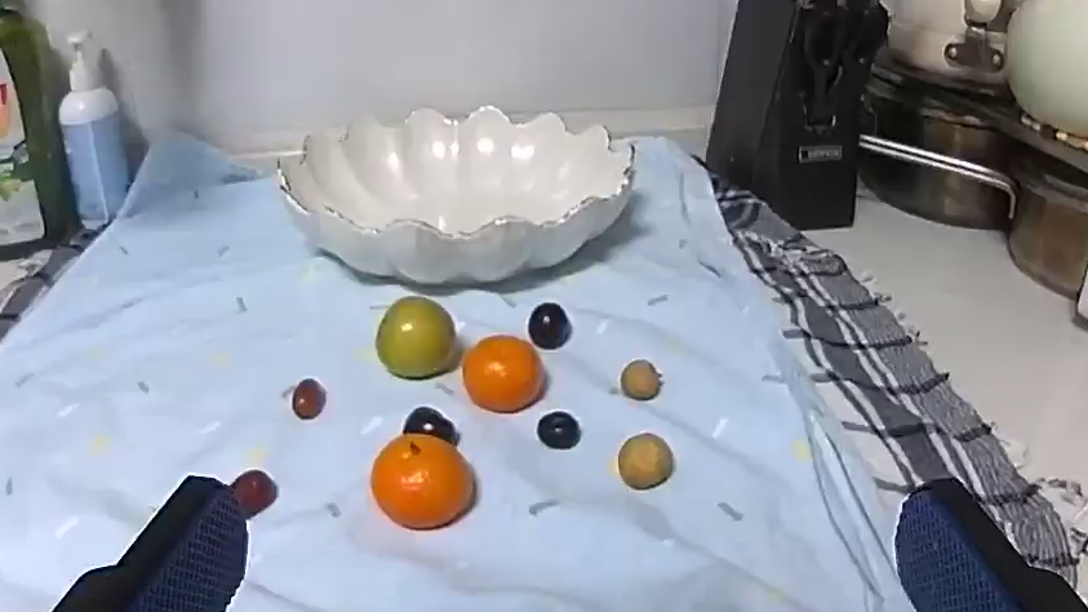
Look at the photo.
Compute the depth of the green dish-soap bottle @ x=4, y=145 in camera coordinates. Answer in a sentence.

From where the picture was taken, the green dish-soap bottle @ x=4, y=145 is about 569 millimetres away.

For a two-finger grasp, how wide is the green fruit @ x=420, y=344? Answer in a sentence.

Measured across, the green fruit @ x=420, y=344 comes to 48 millimetres.

Please compare the scattered fruit @ x=420, y=483 and the green fruit @ x=420, y=344 and say which is nearer to the camera. Answer in a sentence.

Between the scattered fruit @ x=420, y=483 and the green fruit @ x=420, y=344, the one that comes first in depth is the scattered fruit.

